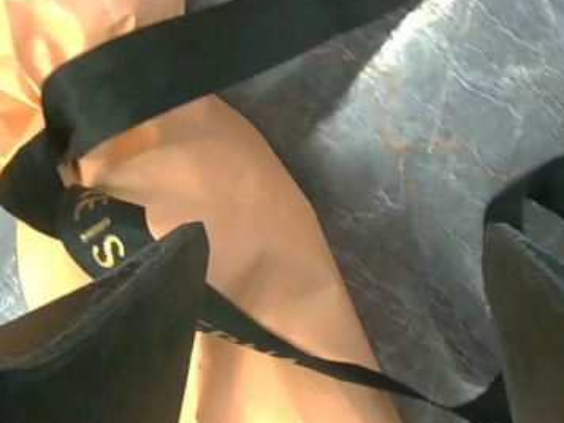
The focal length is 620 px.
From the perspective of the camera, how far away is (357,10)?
201mm

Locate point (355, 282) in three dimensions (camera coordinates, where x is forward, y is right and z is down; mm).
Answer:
(233, 28, 26)

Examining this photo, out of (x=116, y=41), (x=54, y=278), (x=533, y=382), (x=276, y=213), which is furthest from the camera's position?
(x=54, y=278)

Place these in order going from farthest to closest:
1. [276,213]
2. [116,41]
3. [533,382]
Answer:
[276,213], [116,41], [533,382]

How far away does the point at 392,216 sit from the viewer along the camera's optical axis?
222mm

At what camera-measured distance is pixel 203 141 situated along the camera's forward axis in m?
0.20

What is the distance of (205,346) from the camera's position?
18.1 centimetres

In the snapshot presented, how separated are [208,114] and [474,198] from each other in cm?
9.5

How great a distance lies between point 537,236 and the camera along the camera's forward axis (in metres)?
0.20

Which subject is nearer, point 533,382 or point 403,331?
point 533,382

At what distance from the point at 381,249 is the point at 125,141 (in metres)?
0.10

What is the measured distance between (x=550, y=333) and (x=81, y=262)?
0.14m

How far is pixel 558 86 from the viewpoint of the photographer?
0.618 ft

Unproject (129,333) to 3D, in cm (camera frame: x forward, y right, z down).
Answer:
(10.4, -2.4, 1.9)

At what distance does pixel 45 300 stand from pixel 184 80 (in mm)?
97

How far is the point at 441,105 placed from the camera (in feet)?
0.68

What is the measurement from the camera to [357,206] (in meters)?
0.23

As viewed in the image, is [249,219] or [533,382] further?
[249,219]

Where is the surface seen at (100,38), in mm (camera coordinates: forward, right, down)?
(215, -62, -59)

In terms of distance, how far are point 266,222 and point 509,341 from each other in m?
0.09

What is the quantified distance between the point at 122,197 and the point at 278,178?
5.2 centimetres

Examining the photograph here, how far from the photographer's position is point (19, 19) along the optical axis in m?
0.21

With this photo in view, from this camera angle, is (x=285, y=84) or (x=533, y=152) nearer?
(x=533, y=152)
